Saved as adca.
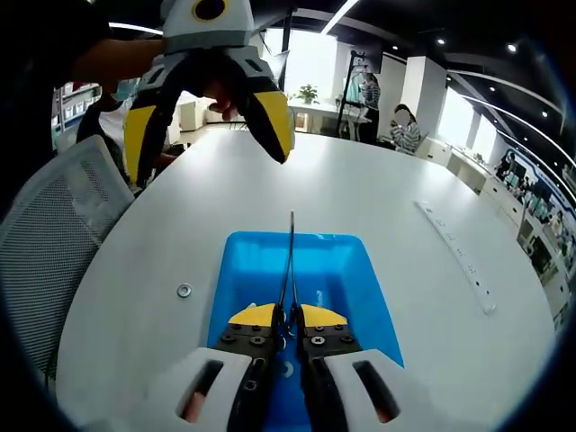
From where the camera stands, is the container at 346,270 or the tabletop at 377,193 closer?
the container
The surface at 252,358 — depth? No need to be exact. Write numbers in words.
two inches
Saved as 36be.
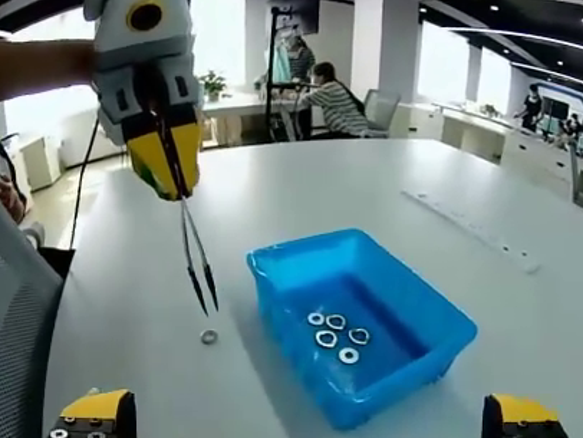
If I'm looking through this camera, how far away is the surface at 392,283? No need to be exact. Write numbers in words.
ten inches
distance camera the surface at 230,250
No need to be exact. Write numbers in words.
fourteen inches
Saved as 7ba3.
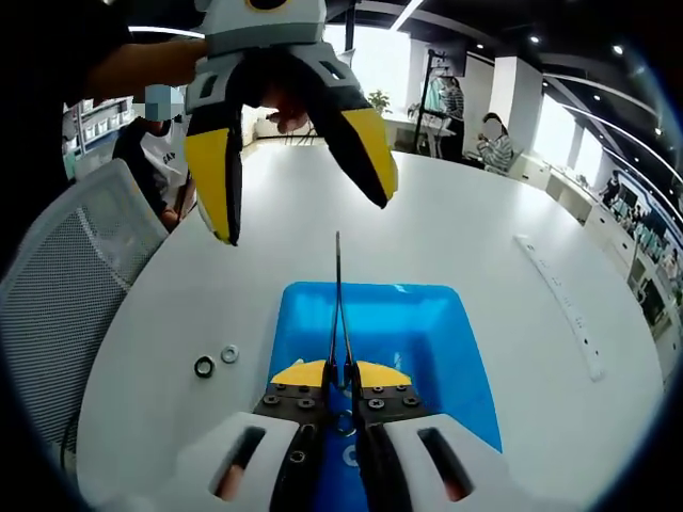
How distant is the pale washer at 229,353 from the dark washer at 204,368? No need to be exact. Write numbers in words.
one inch
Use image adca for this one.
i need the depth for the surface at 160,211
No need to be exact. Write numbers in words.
ten inches
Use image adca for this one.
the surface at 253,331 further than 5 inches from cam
nope
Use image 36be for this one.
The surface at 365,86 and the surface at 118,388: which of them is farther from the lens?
the surface at 365,86
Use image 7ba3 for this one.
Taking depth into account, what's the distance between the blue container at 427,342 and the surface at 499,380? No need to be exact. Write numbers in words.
three inches
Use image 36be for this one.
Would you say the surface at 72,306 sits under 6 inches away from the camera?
nope
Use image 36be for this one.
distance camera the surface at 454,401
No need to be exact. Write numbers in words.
seven inches
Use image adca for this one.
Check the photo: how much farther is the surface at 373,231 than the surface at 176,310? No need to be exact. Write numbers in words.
five inches
